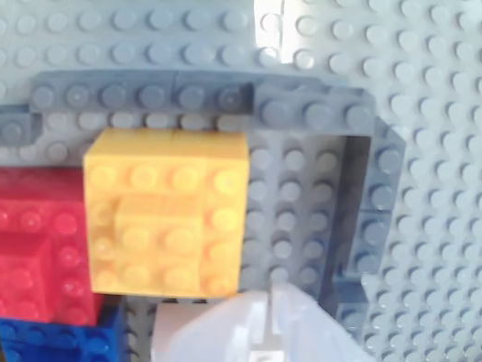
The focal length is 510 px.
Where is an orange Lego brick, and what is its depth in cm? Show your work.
Pixel: (166, 190)
Edges: (86, 209), (243, 216)
Size in the image = sqrt((243 - 86)^2 + (216 - 209)^2) = 157 px
Actual size: about 3.2 cm
Depth = focal length * actual size / size in the image = 510 * 3.2 / 157 = 10.4 cm
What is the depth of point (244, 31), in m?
0.107
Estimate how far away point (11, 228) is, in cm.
10.1
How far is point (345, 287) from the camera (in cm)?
12.1
